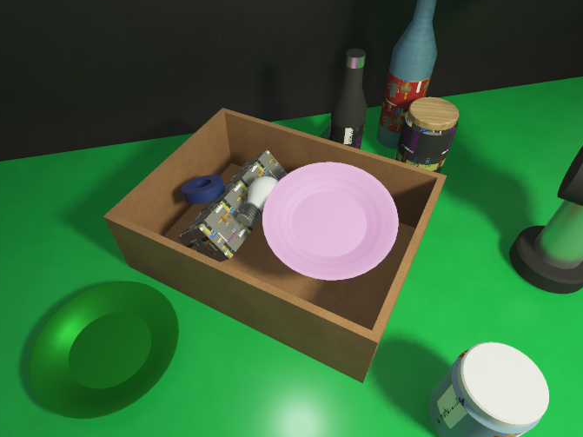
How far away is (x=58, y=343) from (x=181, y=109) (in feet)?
1.954

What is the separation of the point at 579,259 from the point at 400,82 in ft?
1.319

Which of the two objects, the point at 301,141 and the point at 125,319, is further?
the point at 301,141

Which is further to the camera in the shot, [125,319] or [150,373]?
[125,319]

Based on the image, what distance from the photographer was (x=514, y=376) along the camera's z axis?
410 mm

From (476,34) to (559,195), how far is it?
629 mm

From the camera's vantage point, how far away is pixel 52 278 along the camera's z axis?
0.633 meters

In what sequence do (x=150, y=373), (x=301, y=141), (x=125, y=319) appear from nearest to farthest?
(x=150, y=373) < (x=125, y=319) < (x=301, y=141)

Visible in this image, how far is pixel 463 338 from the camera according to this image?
1.865 feet

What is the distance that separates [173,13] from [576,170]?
28.97 inches

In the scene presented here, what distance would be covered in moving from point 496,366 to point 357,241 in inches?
8.99

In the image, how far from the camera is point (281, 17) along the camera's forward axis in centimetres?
86.2

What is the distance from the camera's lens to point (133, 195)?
1.930 ft

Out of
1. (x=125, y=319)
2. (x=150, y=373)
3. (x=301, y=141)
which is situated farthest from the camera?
(x=301, y=141)

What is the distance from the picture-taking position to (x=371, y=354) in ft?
1.513

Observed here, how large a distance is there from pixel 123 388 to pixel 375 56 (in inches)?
34.16

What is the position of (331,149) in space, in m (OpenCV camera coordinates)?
(0.065, -0.112, 0.672)

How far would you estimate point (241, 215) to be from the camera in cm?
58.8

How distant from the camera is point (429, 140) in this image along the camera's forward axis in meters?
0.702

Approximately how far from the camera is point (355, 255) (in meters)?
0.559

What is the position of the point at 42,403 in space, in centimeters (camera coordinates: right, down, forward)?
(-30.5, 22.7, 48.2)

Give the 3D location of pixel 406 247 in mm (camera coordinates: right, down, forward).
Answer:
(188, 47, 673)
